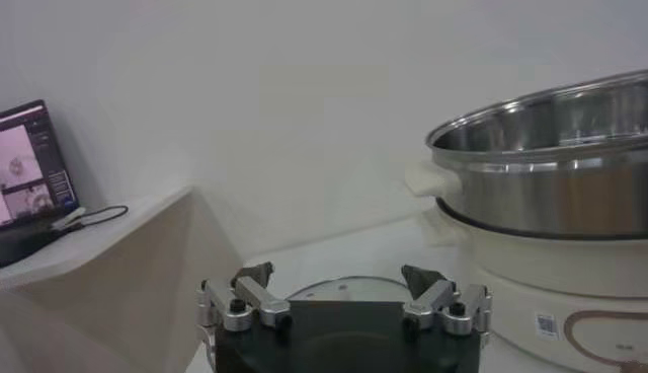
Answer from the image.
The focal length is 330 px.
* **3D dist pixel (533, 230) to pixel (342, 227):** 49 centimeters.
* **distance camera to pixel (363, 236):** 71 centimeters.
* **pixel (533, 230) z-depth:** 28 centimeters.
* **pixel (171, 48) depth estimate:** 67 centimeters.
